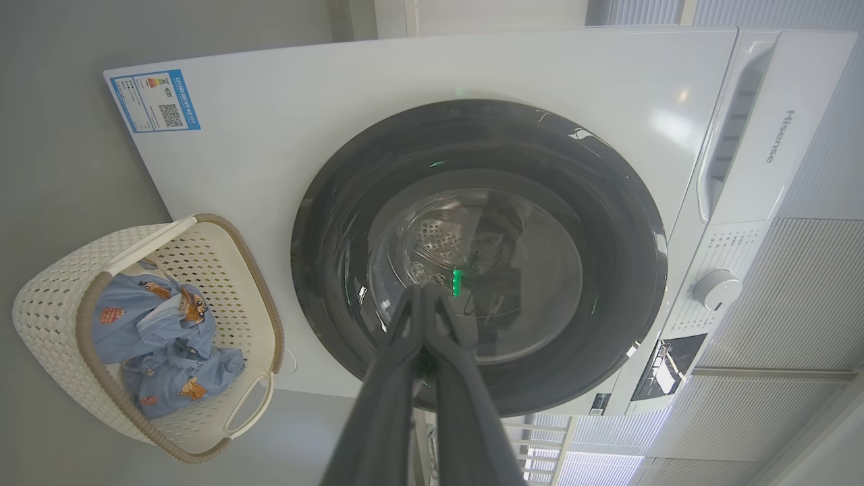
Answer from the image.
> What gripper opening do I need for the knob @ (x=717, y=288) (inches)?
Around 2.0 in across.
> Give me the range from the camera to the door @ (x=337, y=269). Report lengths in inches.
About 16.6 in.
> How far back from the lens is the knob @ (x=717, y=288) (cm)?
Approximately 39.4 cm.
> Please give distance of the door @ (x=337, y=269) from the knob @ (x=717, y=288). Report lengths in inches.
Estimated: 18.4 in.
